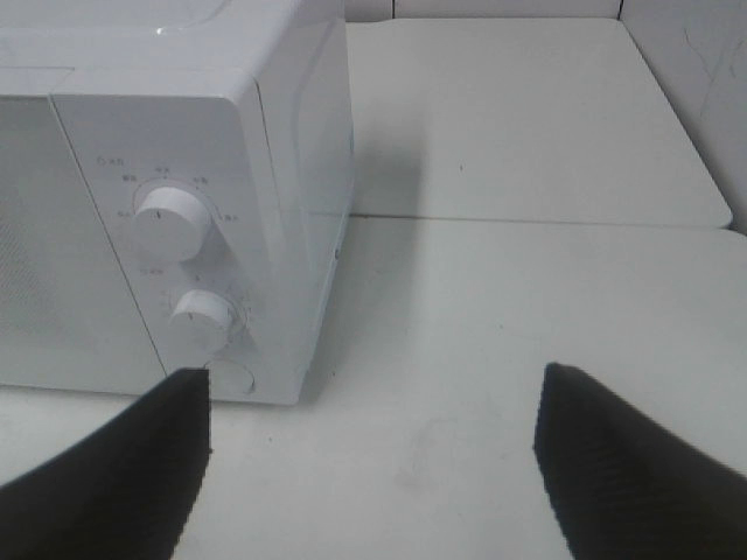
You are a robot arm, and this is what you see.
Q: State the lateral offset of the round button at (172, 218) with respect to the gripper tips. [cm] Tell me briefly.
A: Maybe 10.0 cm to the left.
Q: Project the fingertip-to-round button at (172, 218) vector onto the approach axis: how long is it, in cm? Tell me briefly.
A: Around 19.1 cm to go.
